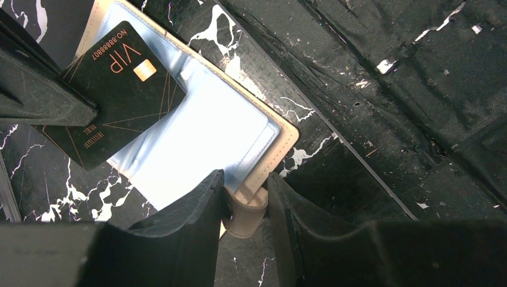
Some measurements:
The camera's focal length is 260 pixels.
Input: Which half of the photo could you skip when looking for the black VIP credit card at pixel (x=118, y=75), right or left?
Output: right
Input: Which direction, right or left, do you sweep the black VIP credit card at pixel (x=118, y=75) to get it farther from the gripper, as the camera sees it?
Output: left
